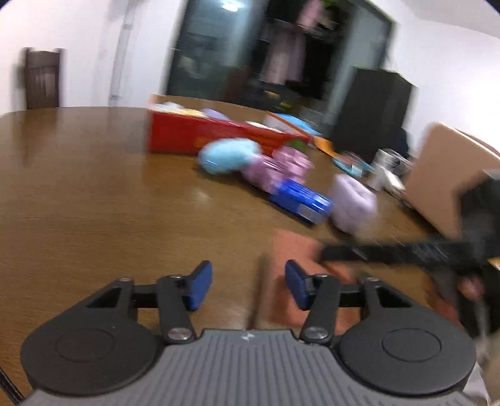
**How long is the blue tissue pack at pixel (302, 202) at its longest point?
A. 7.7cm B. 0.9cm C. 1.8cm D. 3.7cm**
A. 7.7cm

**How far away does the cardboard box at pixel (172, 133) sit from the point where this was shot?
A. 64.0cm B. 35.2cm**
B. 35.2cm

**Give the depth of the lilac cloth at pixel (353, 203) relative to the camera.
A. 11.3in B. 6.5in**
A. 11.3in

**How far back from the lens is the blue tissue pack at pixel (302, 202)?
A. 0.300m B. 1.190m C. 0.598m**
A. 0.300m

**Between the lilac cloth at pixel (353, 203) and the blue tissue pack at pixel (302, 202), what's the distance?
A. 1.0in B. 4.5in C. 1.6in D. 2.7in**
D. 2.7in

